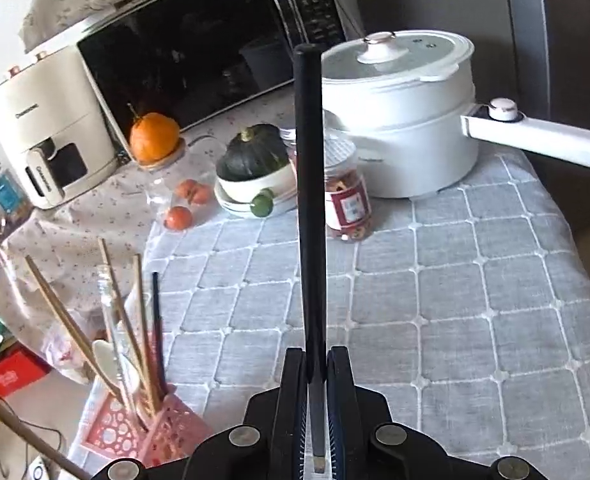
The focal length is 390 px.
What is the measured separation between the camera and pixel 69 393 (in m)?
0.868

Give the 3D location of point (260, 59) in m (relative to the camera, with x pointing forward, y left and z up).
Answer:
(0.650, 0.065, 0.322)

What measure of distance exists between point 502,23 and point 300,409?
640 millimetres

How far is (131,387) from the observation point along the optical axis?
282 millimetres

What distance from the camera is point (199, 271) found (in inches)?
21.36

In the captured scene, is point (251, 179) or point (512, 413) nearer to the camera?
point (512, 413)

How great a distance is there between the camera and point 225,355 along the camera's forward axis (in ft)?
1.366

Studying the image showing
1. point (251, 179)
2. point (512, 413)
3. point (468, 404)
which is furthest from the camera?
point (251, 179)

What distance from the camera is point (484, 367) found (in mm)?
306

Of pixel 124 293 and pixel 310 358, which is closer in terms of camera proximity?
pixel 310 358

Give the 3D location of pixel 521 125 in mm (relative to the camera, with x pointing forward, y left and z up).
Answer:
(382, -256, 134)

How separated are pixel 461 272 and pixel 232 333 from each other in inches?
10.35

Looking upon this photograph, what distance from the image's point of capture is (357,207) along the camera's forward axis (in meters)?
0.456

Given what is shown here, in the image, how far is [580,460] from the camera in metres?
0.205

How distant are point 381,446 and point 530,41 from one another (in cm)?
60.9

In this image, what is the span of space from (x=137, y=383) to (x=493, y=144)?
56.2 centimetres

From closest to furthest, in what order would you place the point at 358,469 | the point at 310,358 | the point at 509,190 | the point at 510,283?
the point at 358,469, the point at 310,358, the point at 510,283, the point at 509,190

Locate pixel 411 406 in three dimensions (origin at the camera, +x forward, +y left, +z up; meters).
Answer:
(0.306, -0.099, -0.143)

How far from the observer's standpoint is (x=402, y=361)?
0.344 m

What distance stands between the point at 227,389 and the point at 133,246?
1.673 feet

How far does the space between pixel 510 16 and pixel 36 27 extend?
72.0 cm

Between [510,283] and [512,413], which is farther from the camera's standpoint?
[510,283]

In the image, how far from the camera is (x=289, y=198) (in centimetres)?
54.8
